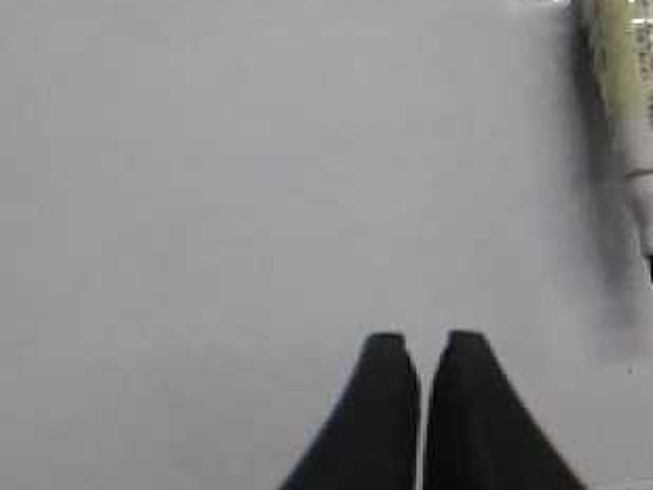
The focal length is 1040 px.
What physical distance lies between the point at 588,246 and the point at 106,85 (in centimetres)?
13.0

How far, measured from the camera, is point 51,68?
0.277 metres

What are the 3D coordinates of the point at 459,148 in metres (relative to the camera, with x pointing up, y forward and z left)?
(0.024, 0.259, -0.033)

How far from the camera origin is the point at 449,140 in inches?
10.24

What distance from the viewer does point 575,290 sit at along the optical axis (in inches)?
9.80

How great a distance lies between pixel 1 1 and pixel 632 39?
6.53 inches

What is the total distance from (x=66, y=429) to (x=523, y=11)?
15.1 centimetres

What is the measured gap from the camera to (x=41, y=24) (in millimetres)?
280

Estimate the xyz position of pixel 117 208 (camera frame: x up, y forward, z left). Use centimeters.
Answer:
(1.0, 26.7, 5.2)

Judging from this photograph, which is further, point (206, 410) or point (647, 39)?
point (206, 410)

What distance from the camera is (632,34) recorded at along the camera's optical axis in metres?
0.233

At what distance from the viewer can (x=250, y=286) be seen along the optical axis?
0.852 ft

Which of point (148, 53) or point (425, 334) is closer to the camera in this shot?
point (425, 334)

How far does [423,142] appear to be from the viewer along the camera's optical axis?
0.261 metres

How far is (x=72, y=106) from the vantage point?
0.274 m

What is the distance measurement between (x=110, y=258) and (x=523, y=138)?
0.106m

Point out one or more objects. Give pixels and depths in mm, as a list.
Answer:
- whiteboard (66, 70): 276 mm
- white marker (635, 36): 232 mm

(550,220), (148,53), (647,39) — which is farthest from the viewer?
(148,53)
